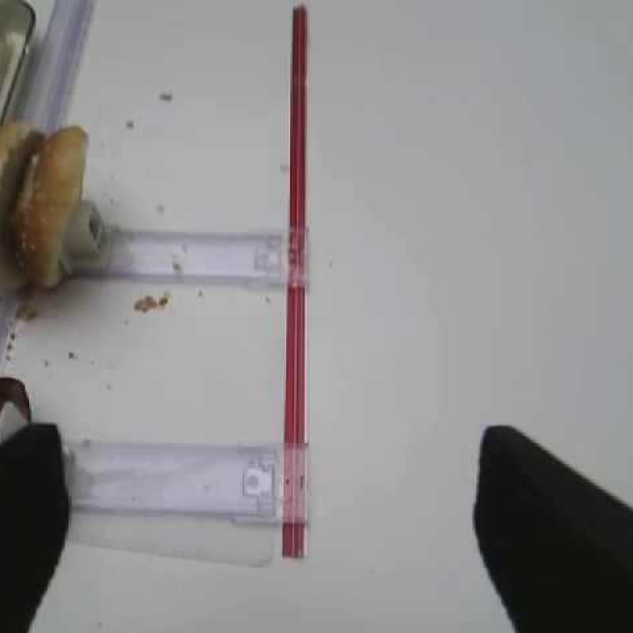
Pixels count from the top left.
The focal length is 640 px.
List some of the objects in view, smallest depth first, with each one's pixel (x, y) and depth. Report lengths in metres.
- red strip: [294, 542], 0.304 m
- bread bun: [50, 193], 0.306 m
- clear plastic strip: [256, 483], 0.318 m
- bread crumb: [25, 311], 0.363 m
- clear plastic strip: [274, 257], 0.383 m

